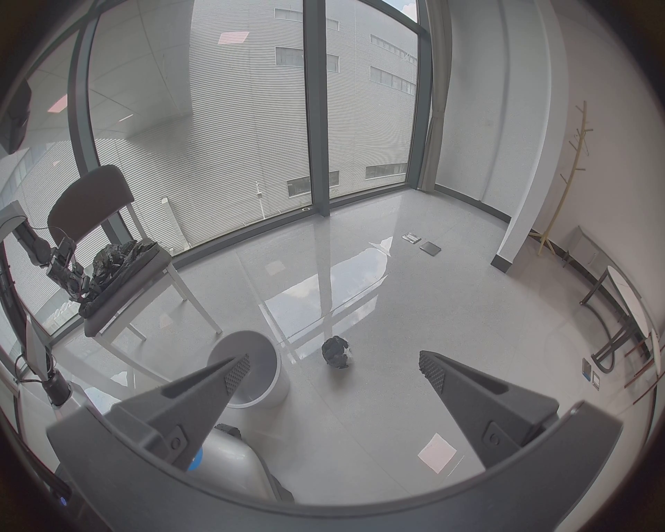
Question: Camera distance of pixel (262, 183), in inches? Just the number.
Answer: 47.2

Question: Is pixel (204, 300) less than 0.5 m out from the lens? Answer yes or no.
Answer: No

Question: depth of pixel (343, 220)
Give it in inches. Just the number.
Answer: 57.9

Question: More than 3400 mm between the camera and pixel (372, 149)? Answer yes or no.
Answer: No

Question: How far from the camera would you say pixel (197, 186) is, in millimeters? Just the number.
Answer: 926

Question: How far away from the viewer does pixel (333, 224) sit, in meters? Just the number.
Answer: 1.424

